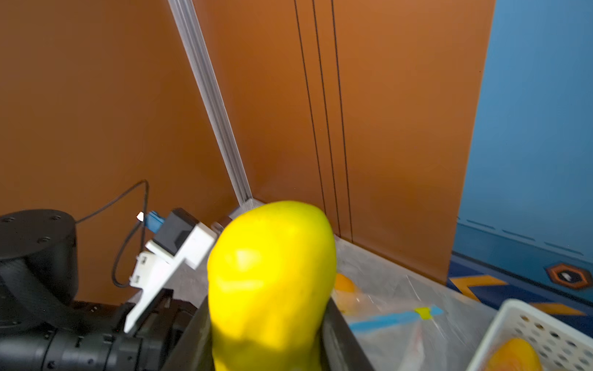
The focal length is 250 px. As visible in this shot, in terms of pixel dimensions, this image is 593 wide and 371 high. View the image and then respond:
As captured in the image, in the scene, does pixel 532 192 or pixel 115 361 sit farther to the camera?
pixel 532 192

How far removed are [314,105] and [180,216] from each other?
386mm

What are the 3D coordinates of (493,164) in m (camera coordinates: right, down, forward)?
(0.284, -0.030, 0.392)

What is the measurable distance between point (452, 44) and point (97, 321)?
48.2 centimetres

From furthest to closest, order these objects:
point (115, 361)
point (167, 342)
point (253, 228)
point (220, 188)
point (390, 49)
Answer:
point (220, 188)
point (390, 49)
point (167, 342)
point (115, 361)
point (253, 228)

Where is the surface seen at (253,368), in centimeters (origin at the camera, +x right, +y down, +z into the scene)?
(-1.3, 5.0, 7.5)

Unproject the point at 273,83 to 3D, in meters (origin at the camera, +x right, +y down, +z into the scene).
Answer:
(-0.056, -0.221, 0.553)

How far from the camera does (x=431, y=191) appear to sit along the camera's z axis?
0.47 metres

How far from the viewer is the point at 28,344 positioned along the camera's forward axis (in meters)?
0.17

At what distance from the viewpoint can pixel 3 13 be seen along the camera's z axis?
359 millimetres

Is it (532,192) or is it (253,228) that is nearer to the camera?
(253,228)

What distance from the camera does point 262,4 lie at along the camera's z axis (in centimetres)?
46.0

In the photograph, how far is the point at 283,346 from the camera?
0.07 m

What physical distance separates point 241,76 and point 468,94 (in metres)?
0.47

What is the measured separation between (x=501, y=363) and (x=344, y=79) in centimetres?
45.2

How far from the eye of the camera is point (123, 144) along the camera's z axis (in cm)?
56.0

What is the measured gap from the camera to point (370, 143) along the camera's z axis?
0.49 metres

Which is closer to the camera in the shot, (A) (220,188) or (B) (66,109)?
(B) (66,109)

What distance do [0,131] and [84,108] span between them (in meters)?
0.14

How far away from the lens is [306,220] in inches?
3.30

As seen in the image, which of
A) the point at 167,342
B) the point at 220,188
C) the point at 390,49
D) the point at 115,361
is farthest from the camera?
the point at 220,188

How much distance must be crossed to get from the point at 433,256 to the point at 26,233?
61.4 centimetres

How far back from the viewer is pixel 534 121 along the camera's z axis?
339mm
